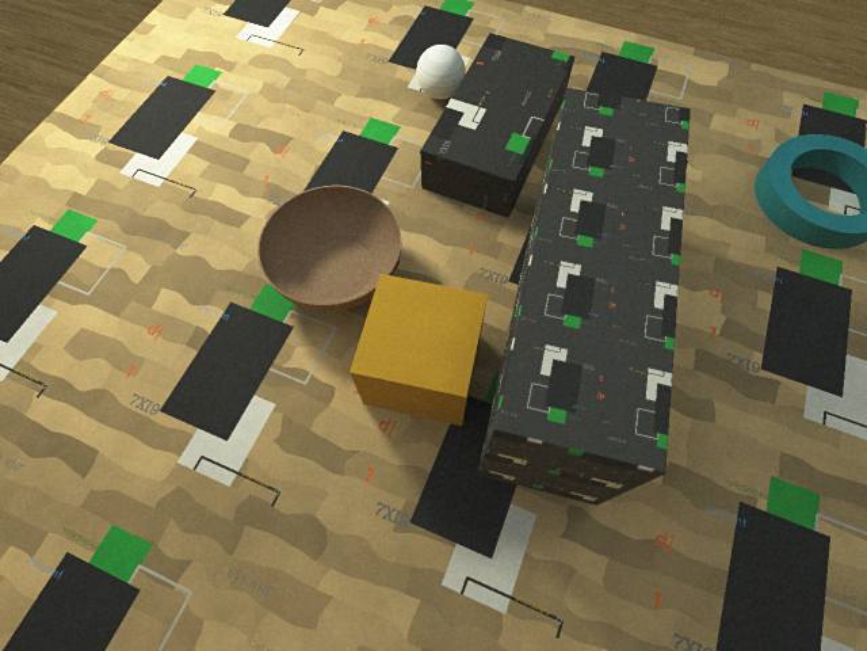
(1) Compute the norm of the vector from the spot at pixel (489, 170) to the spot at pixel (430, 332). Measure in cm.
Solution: 17.1 cm.
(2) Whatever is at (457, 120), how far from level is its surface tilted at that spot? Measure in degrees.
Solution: 0°.
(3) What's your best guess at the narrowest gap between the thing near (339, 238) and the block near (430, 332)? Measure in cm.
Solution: 0.7 cm.
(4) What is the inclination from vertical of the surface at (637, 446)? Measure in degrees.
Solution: 90°.
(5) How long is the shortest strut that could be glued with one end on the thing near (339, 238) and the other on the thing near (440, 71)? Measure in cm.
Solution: 15.6 cm.
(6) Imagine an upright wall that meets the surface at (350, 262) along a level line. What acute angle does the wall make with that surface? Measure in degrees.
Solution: 90°.
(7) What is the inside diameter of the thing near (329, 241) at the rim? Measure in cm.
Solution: 11.3 cm.
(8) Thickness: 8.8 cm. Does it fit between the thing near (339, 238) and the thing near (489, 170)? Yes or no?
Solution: No.
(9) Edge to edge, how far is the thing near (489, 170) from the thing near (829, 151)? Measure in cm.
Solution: 20.1 cm.
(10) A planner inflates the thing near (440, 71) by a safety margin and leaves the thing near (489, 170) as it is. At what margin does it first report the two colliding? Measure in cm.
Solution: 0.9 cm.
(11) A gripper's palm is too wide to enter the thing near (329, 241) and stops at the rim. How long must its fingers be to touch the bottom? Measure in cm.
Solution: 4.1 cm.
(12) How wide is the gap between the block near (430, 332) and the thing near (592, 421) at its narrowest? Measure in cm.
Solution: 1.9 cm.
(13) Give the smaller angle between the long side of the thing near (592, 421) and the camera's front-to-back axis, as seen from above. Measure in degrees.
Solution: 16°.
